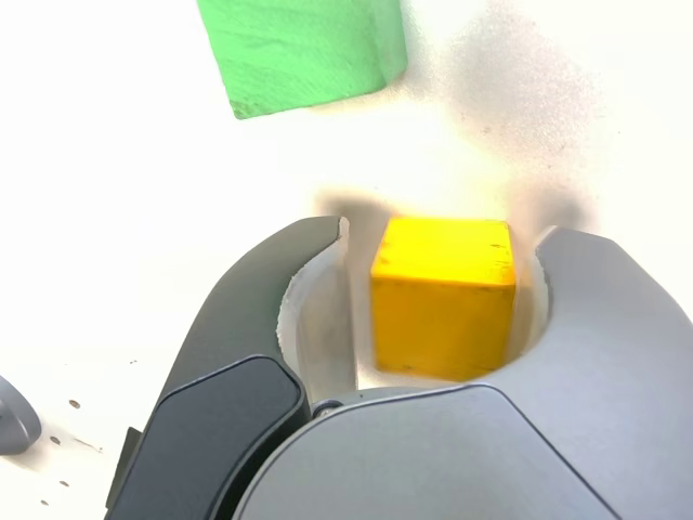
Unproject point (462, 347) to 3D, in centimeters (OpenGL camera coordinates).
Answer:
(3.4, -2.4, -11.9)

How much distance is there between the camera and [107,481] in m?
0.340

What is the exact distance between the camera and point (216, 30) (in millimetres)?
97

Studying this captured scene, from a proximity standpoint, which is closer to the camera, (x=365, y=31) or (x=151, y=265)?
(x=365, y=31)

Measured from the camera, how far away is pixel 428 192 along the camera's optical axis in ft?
0.486

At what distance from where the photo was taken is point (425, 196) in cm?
15.0

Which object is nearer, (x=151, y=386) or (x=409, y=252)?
(x=409, y=252)

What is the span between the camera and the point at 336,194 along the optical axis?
6.21 inches

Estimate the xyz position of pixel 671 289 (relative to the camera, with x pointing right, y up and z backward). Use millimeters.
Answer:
(113, -10, -144)

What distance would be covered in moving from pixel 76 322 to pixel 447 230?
217 millimetres

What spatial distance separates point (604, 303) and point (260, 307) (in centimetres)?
6.3

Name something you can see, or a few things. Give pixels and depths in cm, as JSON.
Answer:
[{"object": "green cube", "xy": [303, 50], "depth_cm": 9.6}, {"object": "yellow cube", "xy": [441, 309], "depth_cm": 11.6}]

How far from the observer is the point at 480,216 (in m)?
0.148

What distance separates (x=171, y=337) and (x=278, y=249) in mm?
154

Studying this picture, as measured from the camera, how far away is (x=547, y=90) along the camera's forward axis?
0.403 ft

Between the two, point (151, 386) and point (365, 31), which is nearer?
point (365, 31)

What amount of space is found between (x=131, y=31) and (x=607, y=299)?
0.539 feet

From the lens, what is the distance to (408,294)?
0.117m
